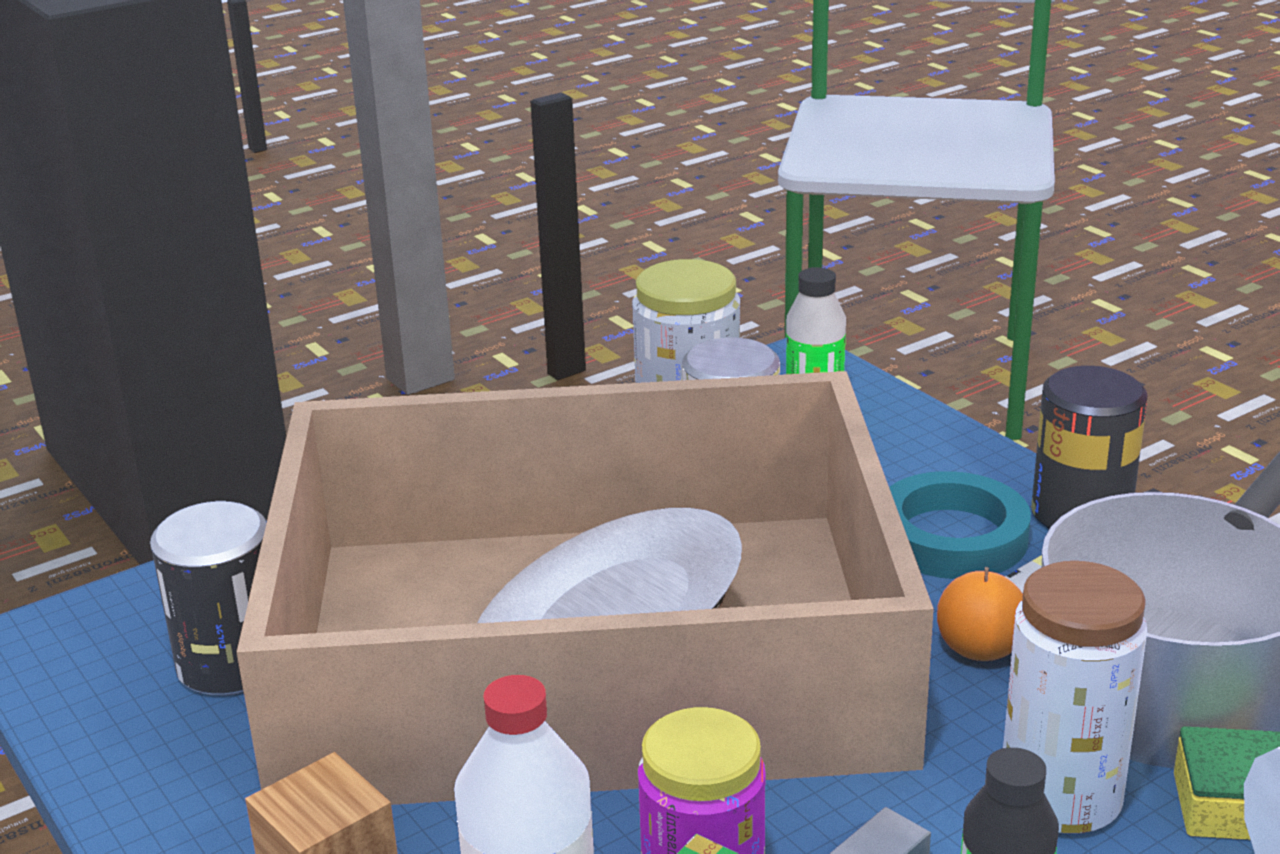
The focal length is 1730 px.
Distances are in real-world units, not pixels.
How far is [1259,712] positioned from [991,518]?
301mm

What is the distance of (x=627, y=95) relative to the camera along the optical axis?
4.588 metres

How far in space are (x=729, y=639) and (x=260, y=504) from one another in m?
1.764

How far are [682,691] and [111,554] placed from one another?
1897 millimetres

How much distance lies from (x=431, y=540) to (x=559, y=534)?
0.314 feet

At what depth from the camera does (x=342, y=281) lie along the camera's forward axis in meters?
3.594

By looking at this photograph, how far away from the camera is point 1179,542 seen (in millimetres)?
1161

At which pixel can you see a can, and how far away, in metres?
(1086, 439), 1.232 metres

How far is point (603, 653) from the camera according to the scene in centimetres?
100.0

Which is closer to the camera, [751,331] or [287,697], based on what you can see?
[287,697]

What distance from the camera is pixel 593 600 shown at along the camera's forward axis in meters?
1.157

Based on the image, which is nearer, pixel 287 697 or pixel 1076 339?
pixel 287 697

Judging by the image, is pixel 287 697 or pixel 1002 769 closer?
pixel 1002 769

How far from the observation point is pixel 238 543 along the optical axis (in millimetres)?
1101

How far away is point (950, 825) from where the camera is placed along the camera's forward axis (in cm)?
101.5

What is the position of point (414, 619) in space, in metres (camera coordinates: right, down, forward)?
(-0.157, 0.134, 1.207)

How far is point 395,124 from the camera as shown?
114.46 inches

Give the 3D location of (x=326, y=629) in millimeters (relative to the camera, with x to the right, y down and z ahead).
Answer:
(-218, 141, 1199)
